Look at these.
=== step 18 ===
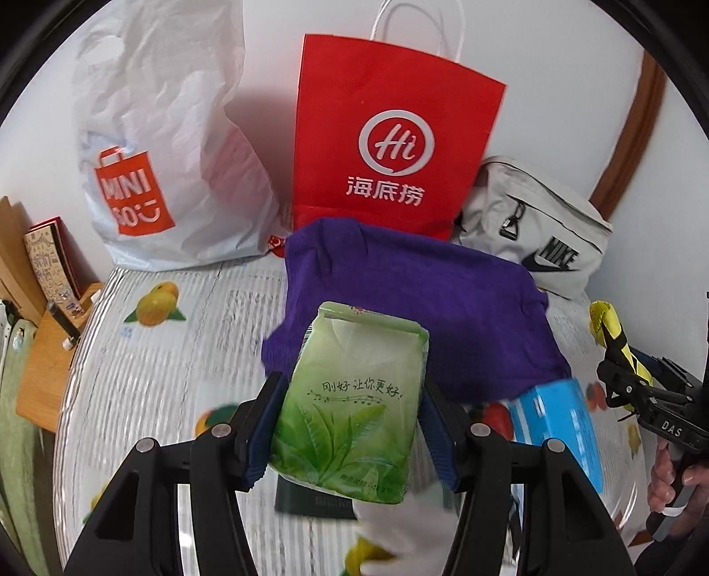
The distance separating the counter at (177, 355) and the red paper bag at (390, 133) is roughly thirty-three centimetres.
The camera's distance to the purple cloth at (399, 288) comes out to thirty-four centimetres.
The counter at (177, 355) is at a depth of twenty-four centimetres.
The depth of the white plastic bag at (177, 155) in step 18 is seventeen centimetres.
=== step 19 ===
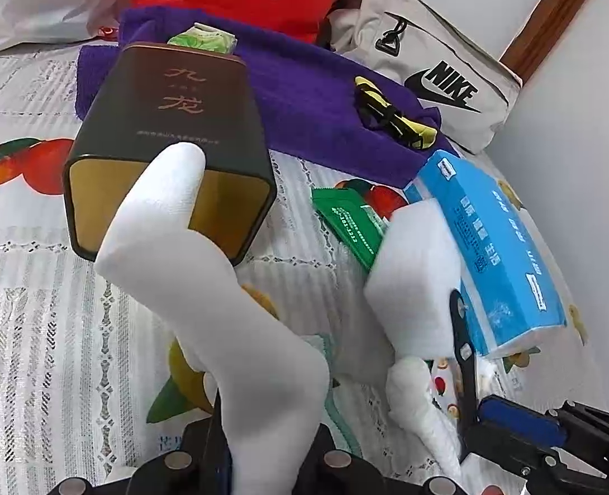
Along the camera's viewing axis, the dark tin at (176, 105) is thirteen centimetres out.
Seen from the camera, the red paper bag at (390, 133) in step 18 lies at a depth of twenty-five centimetres.
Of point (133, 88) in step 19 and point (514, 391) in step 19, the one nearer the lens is point (133, 88) in step 19.
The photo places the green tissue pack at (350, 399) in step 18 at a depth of nine centimetres.
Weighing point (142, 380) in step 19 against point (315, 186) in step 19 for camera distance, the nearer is point (142, 380) in step 19.
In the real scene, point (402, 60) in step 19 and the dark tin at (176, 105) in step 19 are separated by thirty-nine centimetres, point to point.
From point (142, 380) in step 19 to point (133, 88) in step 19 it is twelve centimetres.
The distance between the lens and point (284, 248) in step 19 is nineteen centimetres.
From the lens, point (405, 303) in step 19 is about sixteen centimetres away.
